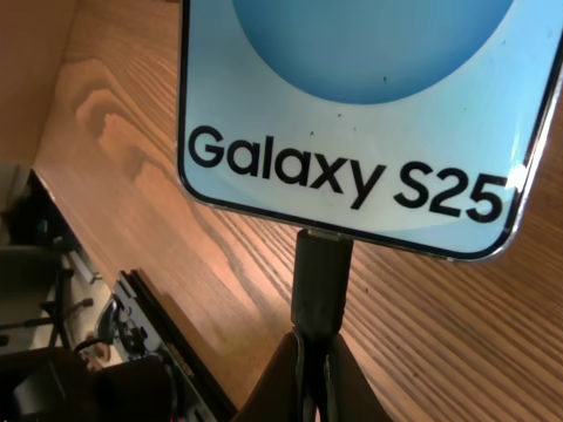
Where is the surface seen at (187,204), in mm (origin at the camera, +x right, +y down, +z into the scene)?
(-99, -7, 415)

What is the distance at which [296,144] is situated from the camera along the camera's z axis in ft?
0.24

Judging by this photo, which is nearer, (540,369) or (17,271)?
(540,369)

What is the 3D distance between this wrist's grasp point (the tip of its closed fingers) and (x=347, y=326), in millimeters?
195

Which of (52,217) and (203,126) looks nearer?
(203,126)

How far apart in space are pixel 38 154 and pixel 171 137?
0.41 meters

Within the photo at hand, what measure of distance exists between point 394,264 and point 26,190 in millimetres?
2417

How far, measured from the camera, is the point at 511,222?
6.3 centimetres

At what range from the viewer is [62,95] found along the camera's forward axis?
656 mm

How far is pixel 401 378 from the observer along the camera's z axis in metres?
0.25

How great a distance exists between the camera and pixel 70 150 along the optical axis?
622 millimetres

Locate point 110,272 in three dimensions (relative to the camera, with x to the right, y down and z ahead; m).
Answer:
(-0.221, 0.080, 0.515)

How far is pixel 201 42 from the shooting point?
7.5 centimetres

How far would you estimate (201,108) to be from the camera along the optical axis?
0.256 ft

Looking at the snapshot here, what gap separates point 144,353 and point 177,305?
5.5cm

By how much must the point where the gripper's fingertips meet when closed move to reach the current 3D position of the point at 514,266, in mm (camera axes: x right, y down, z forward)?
(126, -2, 113)

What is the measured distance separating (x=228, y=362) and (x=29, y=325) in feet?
8.65

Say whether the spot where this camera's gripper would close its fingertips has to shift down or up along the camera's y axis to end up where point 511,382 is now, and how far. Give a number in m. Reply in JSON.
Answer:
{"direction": "down", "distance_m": 0.063}

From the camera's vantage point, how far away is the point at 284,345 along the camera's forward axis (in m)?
0.08

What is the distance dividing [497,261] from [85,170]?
1.846 ft

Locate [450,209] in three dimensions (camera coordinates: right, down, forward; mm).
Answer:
(30, 0, 66)

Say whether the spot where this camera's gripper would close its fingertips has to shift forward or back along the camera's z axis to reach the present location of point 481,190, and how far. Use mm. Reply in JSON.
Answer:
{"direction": "back", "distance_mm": 31}

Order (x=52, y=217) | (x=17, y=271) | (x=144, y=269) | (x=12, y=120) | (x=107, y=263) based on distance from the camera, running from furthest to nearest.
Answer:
1. (x=17, y=271)
2. (x=52, y=217)
3. (x=12, y=120)
4. (x=107, y=263)
5. (x=144, y=269)

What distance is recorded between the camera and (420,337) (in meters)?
0.24

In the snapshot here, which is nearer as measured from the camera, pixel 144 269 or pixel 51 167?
pixel 144 269

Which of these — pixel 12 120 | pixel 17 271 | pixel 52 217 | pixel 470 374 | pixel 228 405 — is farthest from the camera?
pixel 17 271
